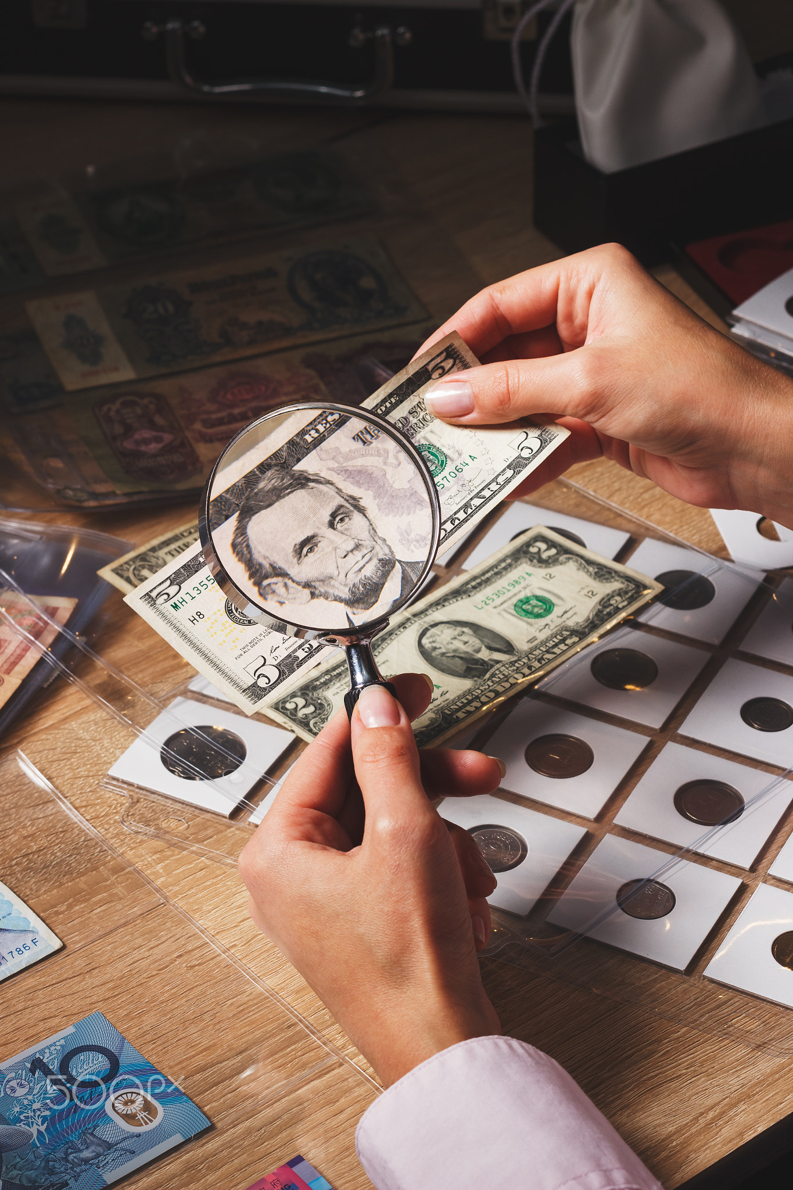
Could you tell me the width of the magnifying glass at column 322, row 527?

About 0.078 metres.

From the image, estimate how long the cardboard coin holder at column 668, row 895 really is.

About 0.051 metres.

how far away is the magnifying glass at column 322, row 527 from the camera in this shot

About 0.509 metres.

